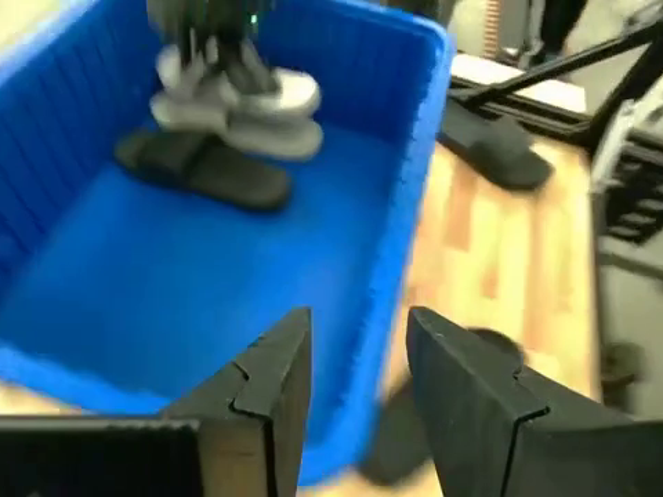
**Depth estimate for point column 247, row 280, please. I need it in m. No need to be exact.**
0.57 m

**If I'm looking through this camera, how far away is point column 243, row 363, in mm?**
74 mm

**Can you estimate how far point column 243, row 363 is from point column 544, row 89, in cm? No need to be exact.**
95 cm

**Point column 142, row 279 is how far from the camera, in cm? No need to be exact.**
55 cm

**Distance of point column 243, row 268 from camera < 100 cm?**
yes

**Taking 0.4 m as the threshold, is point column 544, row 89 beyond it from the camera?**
yes

